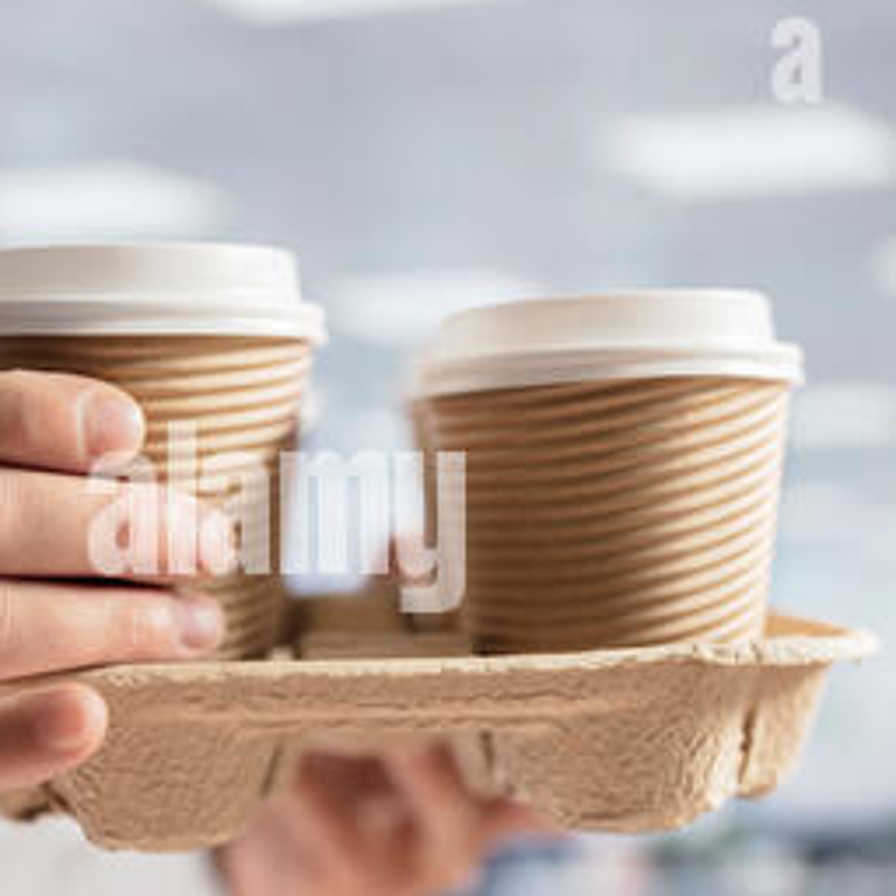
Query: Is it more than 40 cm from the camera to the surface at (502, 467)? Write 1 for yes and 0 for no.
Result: 1
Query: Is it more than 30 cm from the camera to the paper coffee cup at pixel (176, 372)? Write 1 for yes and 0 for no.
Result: 1
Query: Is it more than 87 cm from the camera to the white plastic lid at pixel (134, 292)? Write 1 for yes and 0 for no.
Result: 0
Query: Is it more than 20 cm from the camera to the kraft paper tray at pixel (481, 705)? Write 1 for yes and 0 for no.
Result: 1
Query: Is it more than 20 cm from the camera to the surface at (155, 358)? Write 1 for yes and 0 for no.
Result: 1
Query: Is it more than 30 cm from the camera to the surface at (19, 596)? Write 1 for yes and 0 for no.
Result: 1
